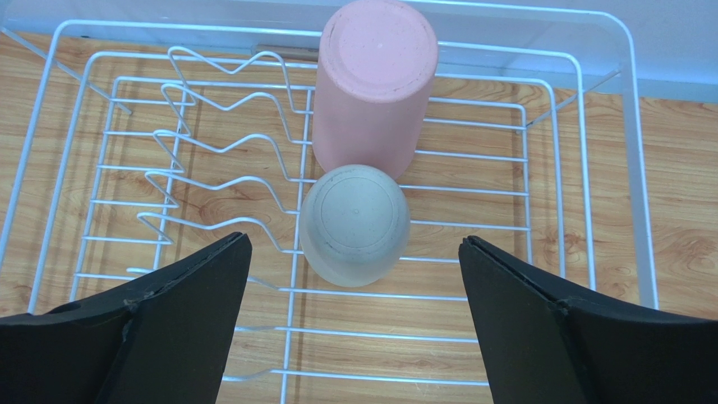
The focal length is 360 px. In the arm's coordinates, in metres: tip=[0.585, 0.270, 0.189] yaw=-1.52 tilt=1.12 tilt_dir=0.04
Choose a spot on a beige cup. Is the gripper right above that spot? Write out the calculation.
Beige cup: at (354, 223)
Where the gripper would land: (351, 250)
Gap right in the picture ≈ 0.001 m
Gap up in the picture ≈ 0.014 m
Picture right, in the arm's axes = (cos(yaw), sin(yaw)) = (cos(-1.52), sin(-1.52)) = (0.051, -0.999)
Picture up, in the arm's axes = (-sin(yaw), cos(yaw)) = (0.999, 0.051)
Move = gap right × picture right + gap up × picture up = 0.001 × (0.051, -0.999) + 0.014 × (0.999, 0.051) = (0.014, 0.000) m
Goal = tip + move = (0.585, 0.270) + (0.014, 0.000) = (0.599, 0.270) m
Distance to move = √(0.014² + 0.000²) = 0.014 m
Lined up (within 0.02 m)? 0.014 < 0.02, so yes
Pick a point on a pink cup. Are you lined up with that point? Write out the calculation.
Pink cup: at (375, 84)
Where the gripper would land: (351, 250)
Gap right in the picture ≈ 0.011 m
Gap up in the picture ≈ 0.079 m
Picture right, in the arm's axes = (cos(yaw), sin(yaw)) = (cos(-1.52), sin(-1.52)) = (0.051, -0.999)
Picture up, in the arm's axes = (-sin(yaw), cos(yaw)) = (0.999, 0.051)
Move = gap right × picture right + gap up × picture up = 0.011 × (0.051, -0.999) + 0.079 × (0.999, 0.051) = (0.079, -0.007) m
Goal = tip + move = (0.585, 0.270) + (0.079, -0.007) = (0.664, 0.263) m
Distance to move = √(0.079² + (-0.007)²) = 0.079 m
Lined up (within 0.02 m)? 0.079 ≥ 0.02, so no
